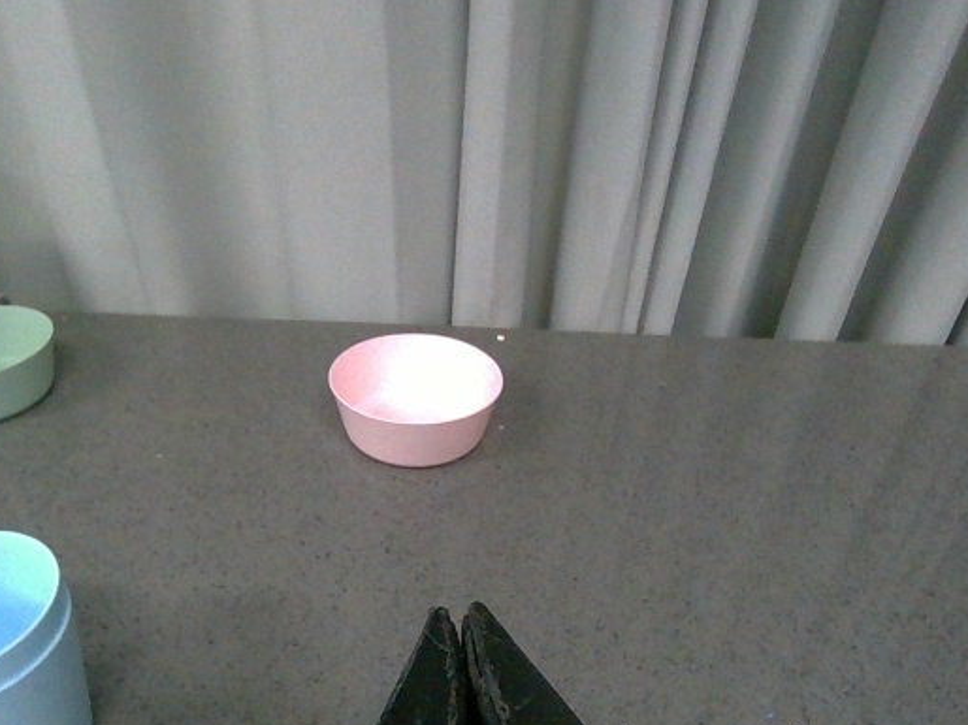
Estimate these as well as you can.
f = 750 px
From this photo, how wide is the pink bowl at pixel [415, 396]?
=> The breadth of the pink bowl at pixel [415, 396] is about 11.3 cm.
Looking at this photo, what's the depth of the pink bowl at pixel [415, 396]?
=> The distance between the lens and the pink bowl at pixel [415, 396] is 58.3 cm.
